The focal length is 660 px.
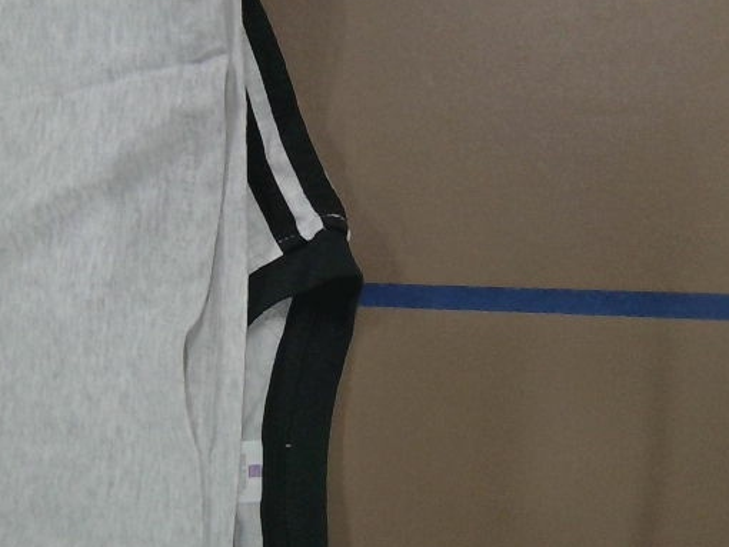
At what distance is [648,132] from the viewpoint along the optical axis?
0.26m

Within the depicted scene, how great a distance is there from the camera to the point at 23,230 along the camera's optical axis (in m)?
0.29

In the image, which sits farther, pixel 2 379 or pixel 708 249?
pixel 2 379

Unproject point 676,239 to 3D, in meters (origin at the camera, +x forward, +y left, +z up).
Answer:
(0.258, -0.119, 0.013)

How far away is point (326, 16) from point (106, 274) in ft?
0.48

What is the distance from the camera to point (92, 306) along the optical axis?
0.932 feet

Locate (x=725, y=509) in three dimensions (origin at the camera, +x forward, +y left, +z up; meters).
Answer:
(0.253, -0.134, -0.088)

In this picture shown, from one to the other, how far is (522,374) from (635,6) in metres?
0.15

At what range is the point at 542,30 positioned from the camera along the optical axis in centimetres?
26.8

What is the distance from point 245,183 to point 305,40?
0.07 metres

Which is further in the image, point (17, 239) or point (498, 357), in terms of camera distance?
point (17, 239)

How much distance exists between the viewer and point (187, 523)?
0.28 meters

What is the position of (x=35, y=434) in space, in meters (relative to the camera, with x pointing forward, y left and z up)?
(0.285, 0.145, -0.071)

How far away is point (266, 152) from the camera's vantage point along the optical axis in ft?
0.90

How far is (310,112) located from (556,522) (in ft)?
0.63

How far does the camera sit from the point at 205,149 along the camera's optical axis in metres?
0.28

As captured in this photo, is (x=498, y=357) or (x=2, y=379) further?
(x=2, y=379)

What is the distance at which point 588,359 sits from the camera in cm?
26.1

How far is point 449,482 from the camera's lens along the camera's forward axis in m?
0.27

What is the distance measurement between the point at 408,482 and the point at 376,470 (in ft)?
0.04

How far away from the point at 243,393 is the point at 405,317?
0.08m
